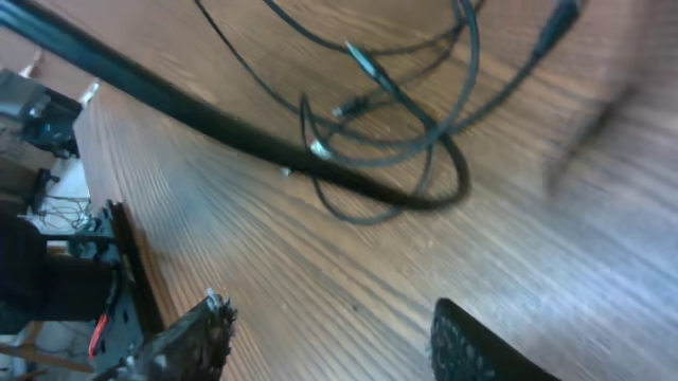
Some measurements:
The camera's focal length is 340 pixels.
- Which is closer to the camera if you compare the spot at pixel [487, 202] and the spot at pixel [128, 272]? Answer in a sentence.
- From the camera's viewpoint, the closer of the spot at pixel [487, 202] and the spot at pixel [128, 272] is the spot at pixel [487, 202].
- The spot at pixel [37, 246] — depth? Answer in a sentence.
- The spot at pixel [37, 246] is at a depth of 30.3 cm.
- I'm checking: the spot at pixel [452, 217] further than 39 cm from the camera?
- no
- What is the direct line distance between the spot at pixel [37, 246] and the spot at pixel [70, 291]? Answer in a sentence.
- Measured in 3D, the distance from the spot at pixel [37, 246] to the spot at pixel [70, 291] is 5.6 cm.
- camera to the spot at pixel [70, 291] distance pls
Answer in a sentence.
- From the look of it, the spot at pixel [70, 291] is 32.9 cm from the camera.
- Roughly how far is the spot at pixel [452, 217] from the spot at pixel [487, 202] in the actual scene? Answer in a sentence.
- From the spot at pixel [452, 217] to the spot at pixel [487, 202] it is 2.3 cm.
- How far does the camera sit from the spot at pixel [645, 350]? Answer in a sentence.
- The scene depth at the spot at pixel [645, 350] is 15.4 cm.
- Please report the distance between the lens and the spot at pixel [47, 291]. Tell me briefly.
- The depth of the spot at pixel [47, 291] is 31.2 cm.
